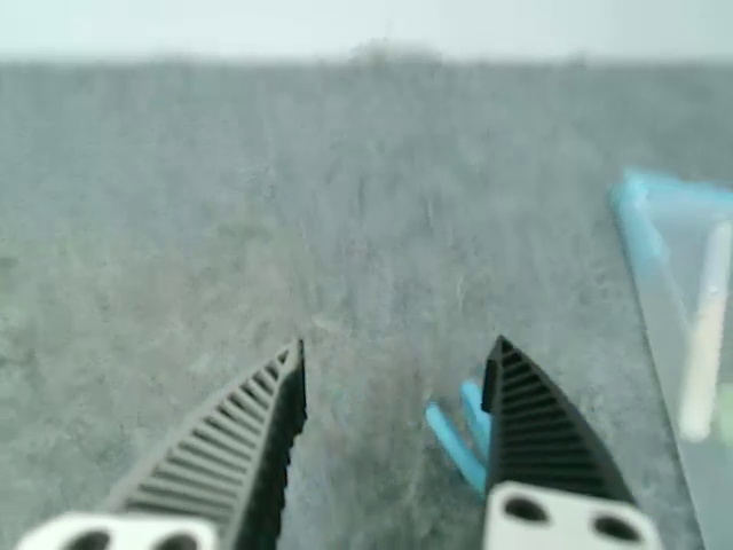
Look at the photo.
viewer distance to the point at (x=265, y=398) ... 0.105 m
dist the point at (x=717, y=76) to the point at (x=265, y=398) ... 0.448 m
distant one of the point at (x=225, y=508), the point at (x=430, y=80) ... The point at (x=430, y=80)
